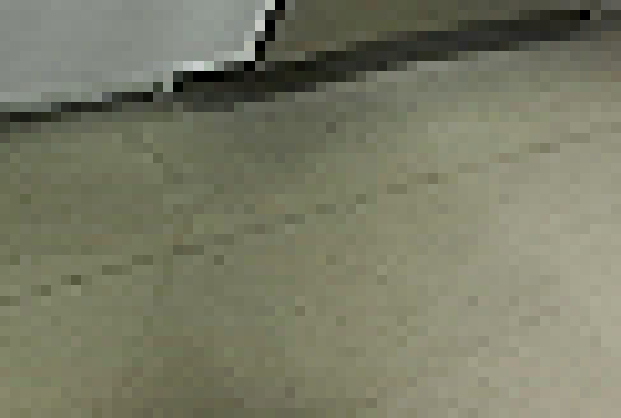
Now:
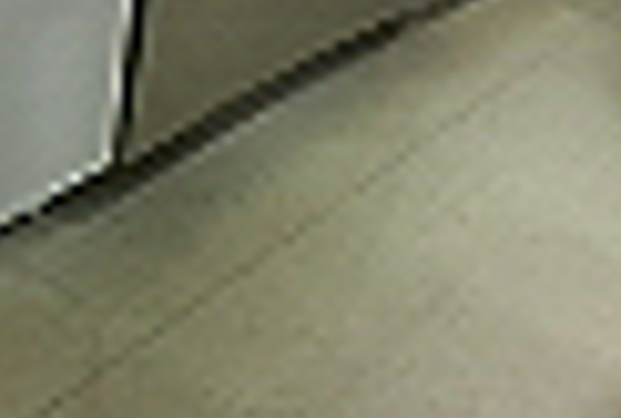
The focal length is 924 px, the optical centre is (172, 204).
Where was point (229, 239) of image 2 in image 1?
[339, 172]
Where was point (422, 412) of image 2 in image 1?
[473, 388]
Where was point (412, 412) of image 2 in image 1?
[463, 385]
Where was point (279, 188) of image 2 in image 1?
[405, 141]
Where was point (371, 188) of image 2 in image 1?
[497, 169]
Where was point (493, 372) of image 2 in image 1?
[559, 375]
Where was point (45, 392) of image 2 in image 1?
[123, 252]
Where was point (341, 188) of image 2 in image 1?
[466, 159]
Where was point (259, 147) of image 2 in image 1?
[398, 97]
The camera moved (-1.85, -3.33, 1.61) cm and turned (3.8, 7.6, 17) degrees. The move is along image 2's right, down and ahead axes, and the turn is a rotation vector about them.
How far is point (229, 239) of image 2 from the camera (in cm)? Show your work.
Same point in image 1: (339, 172)
Lens distortion: small
Without the rotation = (339, 172) rotated by (-3.8, -7.6, -17) degrees = (209, 204)
Shift in y = 204 − 239 = -35 px
Pixels from centre = 204 − 204 = 0 px
Depth = (focal length × move down − pixels from centre × move ahead) / shift = (924 × (-3.33) − 0 × 1.61) / (-35) = (-3076.92 − 0) / (-35) = -3076.92 / (-35) = 87.9 cm
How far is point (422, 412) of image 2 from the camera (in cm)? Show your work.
Same point in image 1: (473, 388)
Lens distortion: small
Without the rotation = (473, 388) rotated by (-3.8, -7.6, -17) degrees = (395, 367)
Shift in y = 367 − 412 = -45 px
Pixels from centre = 367 − 204 = 163 px
Depth = (focal length × move down − pixels from centre × move ahead) / shift = (924 × (-3.33) − 163 × 1.61) / (-45) = (-3076.92 − 262.43) / (-45) = -3339.35 / (-45) = 74.2 cm
